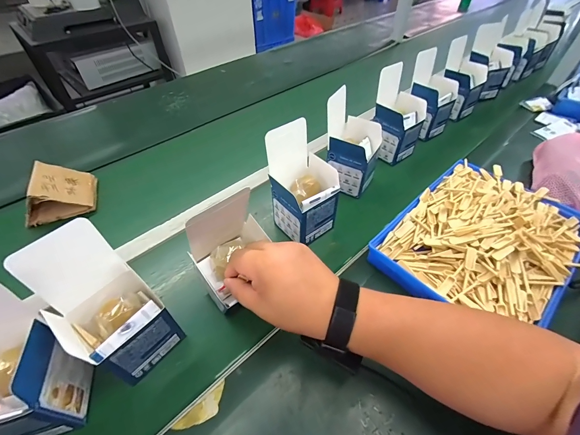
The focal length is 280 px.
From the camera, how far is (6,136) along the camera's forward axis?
707 mm

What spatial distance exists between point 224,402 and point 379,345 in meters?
0.206

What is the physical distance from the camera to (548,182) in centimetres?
52.5

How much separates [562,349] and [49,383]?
48.3cm

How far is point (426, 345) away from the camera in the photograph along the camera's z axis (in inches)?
9.93

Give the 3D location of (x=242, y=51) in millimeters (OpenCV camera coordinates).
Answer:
(-367, -1285, 2196)

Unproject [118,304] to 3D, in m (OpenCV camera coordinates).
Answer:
(-0.200, 0.102, 0.331)

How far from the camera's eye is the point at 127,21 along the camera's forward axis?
1.737 m

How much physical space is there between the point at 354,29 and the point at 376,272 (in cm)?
133.8

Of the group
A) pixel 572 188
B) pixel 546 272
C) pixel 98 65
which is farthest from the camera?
pixel 98 65

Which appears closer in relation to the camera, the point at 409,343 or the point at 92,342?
the point at 409,343

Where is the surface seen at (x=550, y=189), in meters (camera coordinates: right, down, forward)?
(0.471, -0.050, 0.514)

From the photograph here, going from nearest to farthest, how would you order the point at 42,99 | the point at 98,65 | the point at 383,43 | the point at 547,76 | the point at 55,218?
the point at 55,218
the point at 547,76
the point at 383,43
the point at 98,65
the point at 42,99

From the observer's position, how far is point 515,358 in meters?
0.237

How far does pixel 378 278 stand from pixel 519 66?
37.68 inches

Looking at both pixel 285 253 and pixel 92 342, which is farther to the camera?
pixel 92 342

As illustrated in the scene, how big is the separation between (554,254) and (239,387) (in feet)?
1.563

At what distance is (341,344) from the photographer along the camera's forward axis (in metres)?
0.274

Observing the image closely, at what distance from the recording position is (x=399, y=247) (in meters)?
0.462

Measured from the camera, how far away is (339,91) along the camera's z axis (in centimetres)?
52.3

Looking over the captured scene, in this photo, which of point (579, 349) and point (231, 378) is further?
point (231, 378)

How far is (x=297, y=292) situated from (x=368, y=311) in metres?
0.070

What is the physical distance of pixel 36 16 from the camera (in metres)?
1.469
